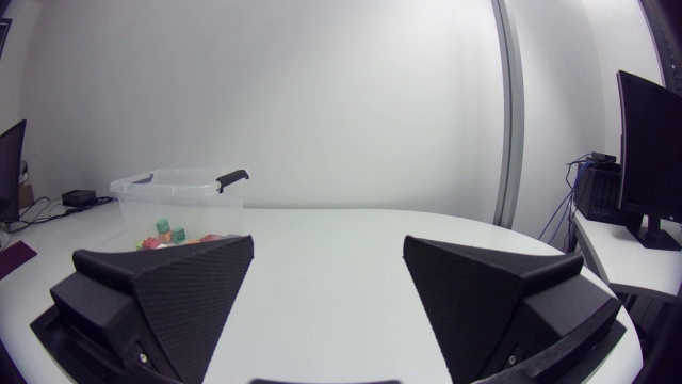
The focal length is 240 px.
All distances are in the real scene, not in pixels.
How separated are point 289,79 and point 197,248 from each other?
29.94 inches

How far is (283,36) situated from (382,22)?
34.0 cm

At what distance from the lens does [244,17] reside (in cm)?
68.0

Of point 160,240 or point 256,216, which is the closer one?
point 160,240

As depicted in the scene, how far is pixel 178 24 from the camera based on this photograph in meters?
0.667

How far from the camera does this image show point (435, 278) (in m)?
0.074

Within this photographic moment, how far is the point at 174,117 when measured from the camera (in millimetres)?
746

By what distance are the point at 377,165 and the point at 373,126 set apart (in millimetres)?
132

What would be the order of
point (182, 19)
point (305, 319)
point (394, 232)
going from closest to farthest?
point (305, 319) → point (394, 232) → point (182, 19)

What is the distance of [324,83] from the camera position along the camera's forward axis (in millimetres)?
741

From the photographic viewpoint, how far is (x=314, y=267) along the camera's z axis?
450 mm

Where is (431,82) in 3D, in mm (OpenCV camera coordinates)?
(346, -337, 745)

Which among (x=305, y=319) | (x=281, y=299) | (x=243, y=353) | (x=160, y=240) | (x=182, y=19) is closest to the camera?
(x=243, y=353)

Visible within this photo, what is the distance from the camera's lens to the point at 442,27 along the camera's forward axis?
70.1 centimetres

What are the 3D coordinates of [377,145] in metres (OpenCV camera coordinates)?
(0.153, -0.113, 0.784)

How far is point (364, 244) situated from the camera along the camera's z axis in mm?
546

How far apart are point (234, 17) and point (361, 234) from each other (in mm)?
838

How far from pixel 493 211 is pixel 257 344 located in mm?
974

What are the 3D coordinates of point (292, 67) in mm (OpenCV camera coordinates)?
(-127, -366, 727)

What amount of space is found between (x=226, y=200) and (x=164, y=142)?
24.78 inches

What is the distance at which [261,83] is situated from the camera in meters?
0.735

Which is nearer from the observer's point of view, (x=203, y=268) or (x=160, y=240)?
(x=203, y=268)

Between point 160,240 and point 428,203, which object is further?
point 428,203
